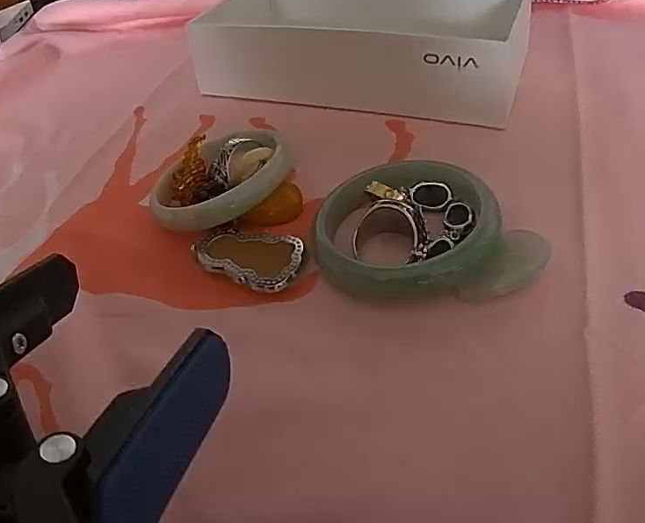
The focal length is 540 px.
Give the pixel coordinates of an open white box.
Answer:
(359, 59)

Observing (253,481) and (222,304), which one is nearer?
(253,481)

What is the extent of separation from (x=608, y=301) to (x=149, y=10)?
0.409m

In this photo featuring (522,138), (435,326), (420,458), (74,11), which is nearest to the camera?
(420,458)

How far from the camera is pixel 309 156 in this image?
0.254 m

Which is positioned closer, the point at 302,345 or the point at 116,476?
the point at 116,476

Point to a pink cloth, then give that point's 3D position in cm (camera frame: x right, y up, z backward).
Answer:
(632, 155), at (14.1, 4.7, -21.5)

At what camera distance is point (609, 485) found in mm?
124

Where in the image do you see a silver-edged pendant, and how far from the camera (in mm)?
(250, 258), 202 mm

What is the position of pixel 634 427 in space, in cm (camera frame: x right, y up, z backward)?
(8.7, -5.2, -13.3)

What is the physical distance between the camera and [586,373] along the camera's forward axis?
5.90 inches

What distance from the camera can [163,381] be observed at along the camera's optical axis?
9.4 centimetres

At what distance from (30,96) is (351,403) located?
0.359m

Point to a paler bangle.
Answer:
(227, 203)

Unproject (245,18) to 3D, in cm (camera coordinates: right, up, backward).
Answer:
(-5.6, 15.5, -32.6)

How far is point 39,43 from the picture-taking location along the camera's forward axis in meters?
0.403

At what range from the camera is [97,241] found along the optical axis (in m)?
0.233

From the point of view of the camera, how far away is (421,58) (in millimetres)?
235

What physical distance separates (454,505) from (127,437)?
9.2cm

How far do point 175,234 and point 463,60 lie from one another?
0.493 ft

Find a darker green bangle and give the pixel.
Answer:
[408,243]

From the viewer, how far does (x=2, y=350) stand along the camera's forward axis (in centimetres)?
11.4
